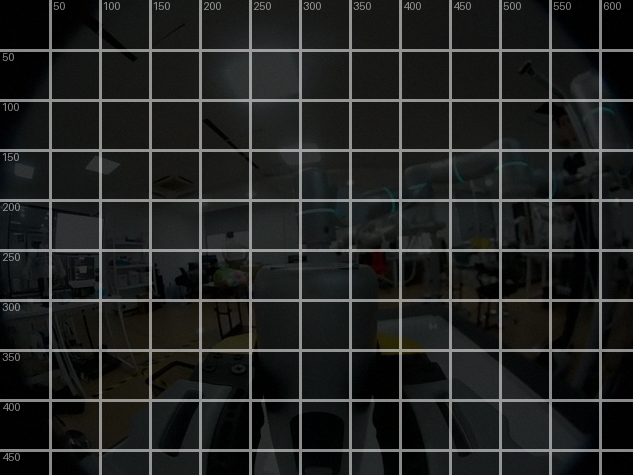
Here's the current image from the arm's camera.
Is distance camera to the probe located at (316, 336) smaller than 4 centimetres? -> Nope.
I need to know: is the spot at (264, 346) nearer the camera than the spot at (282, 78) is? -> Yep.
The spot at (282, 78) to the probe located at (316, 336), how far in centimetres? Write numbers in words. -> Two hundred seven centimetres.
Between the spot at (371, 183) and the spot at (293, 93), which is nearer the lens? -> The spot at (293, 93).
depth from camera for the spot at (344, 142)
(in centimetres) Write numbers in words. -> Two hundred ninety-three centimetres.
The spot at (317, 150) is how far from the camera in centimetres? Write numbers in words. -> Three hundred thirteen centimetres.
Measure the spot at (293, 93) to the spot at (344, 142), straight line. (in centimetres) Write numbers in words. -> One hundred thirty-four centimetres.
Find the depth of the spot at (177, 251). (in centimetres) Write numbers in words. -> Four hundred forty-nine centimetres.
